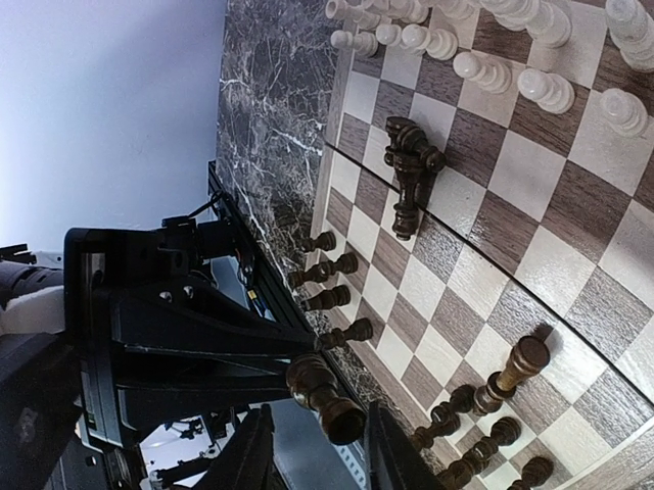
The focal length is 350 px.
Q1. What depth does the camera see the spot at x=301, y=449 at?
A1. ~520 mm

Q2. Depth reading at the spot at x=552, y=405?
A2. ~127 mm

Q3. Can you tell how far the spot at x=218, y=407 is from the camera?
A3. ~122 mm

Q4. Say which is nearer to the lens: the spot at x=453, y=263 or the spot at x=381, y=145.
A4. the spot at x=453, y=263

